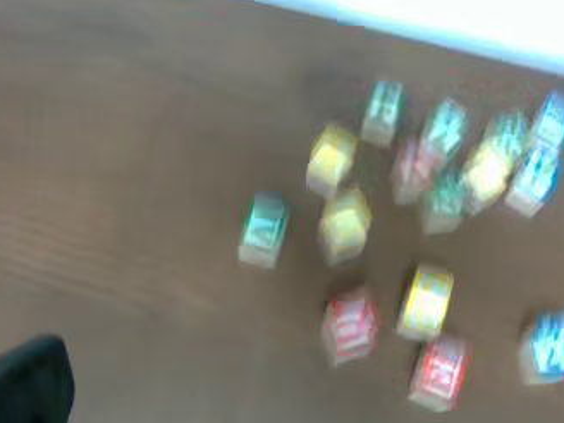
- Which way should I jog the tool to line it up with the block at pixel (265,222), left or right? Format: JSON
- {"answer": "left"}
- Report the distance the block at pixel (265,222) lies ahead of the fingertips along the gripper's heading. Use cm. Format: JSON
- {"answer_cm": 30.8}
